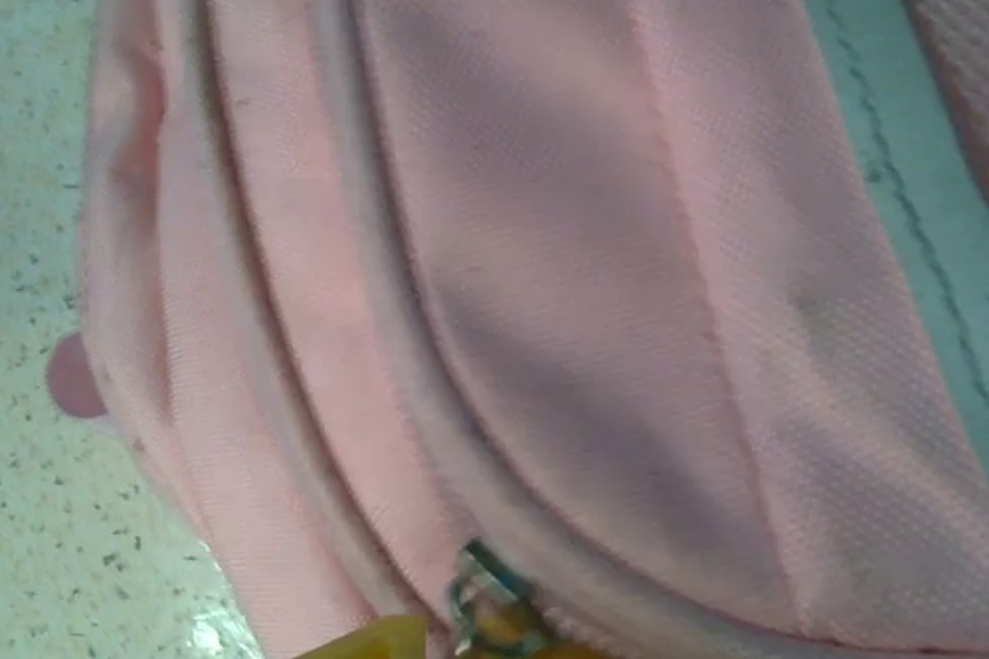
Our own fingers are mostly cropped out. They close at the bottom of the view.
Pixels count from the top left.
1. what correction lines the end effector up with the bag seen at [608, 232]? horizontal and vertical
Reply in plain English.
The offset is 1.7 cm right and 4.8 cm up.
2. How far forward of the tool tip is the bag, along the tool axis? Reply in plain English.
Looks like 1.4 cm.
